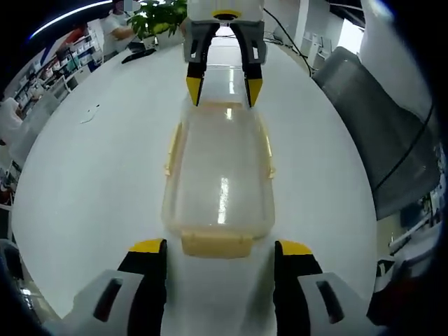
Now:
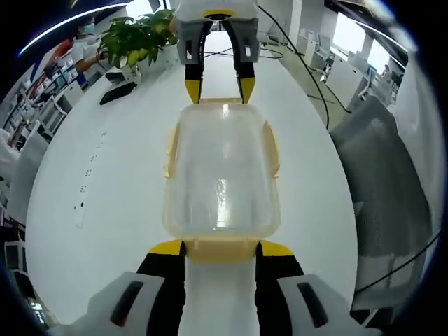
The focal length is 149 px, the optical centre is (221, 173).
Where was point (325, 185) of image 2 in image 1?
[306, 93]
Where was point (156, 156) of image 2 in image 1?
[174, 71]
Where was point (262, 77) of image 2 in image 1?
hidden
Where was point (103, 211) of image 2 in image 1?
[118, 102]
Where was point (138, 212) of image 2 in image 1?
[153, 93]
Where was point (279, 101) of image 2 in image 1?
[269, 58]
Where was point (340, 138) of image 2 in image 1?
[320, 80]
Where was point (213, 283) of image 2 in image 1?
[208, 124]
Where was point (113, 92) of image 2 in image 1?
[135, 55]
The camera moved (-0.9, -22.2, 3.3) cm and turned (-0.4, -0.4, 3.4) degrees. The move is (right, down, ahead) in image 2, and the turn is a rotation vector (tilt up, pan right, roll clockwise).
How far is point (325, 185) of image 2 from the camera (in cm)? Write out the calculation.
Same point in image 1: (306, 93)
Lens distortion: too large to triangulate
Estimated depth ≈ 23.0 cm
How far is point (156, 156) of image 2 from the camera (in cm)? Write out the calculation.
Same point in image 1: (174, 71)
Lens distortion: too large to triangulate
Estimated depth ≈ 26.6 cm
